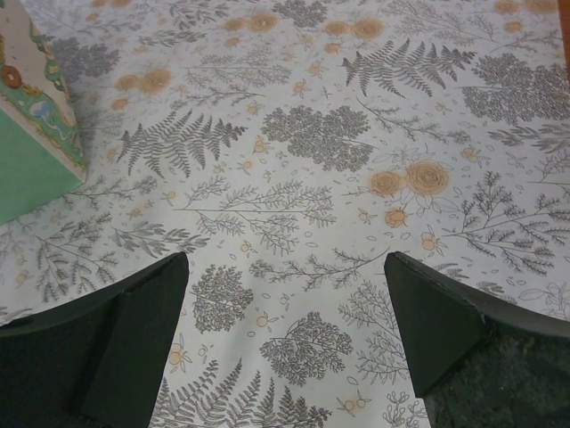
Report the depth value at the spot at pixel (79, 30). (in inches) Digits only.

21.3

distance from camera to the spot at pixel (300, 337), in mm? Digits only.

294

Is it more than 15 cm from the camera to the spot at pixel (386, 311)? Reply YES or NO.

YES

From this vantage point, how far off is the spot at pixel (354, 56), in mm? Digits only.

435

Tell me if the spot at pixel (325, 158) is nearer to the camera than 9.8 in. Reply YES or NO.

NO

